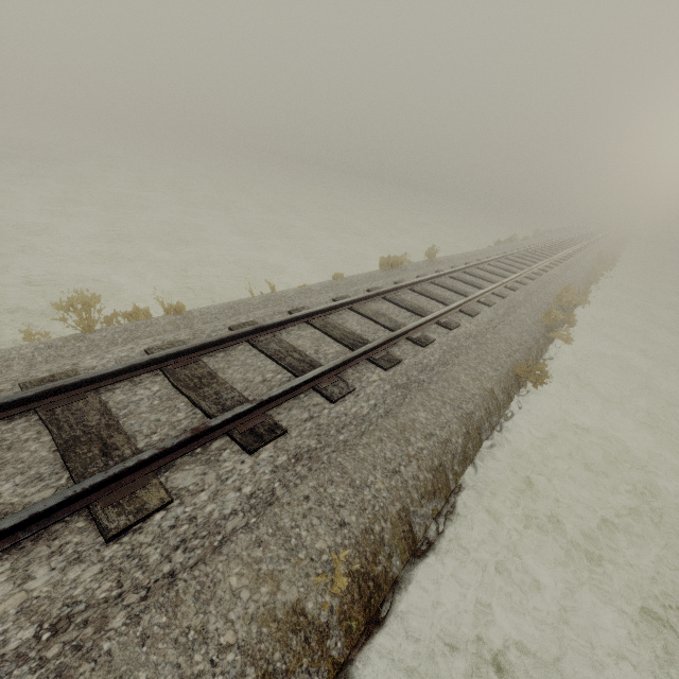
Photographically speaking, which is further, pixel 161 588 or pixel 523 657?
pixel 523 657

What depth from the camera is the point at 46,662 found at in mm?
2195

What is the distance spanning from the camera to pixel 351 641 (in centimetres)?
306

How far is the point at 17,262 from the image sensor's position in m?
9.05

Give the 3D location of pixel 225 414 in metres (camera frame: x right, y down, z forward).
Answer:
(-1.32, 0.87, 3.93)

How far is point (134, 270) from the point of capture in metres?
10.3

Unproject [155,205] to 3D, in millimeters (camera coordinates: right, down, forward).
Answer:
(-9488, -6918, 17500)

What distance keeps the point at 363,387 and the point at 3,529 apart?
4038 millimetres

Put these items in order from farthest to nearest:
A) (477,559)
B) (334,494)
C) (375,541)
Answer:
(477,559)
(334,494)
(375,541)

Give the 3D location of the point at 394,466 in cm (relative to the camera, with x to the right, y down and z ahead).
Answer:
(68, 159, 425)

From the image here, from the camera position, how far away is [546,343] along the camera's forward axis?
32.4ft

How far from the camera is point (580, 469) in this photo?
6.55m

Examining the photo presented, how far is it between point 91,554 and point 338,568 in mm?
2050

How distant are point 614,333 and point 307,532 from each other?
16181mm

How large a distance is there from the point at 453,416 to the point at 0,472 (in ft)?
17.7

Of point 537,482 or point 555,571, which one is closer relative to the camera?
point 555,571

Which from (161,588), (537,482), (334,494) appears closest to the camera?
(161,588)

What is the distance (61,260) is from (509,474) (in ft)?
41.1

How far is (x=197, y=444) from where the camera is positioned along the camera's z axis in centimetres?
368

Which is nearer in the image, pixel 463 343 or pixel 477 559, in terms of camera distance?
pixel 477 559

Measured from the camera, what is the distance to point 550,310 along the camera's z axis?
10.5 meters

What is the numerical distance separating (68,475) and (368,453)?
3.14m
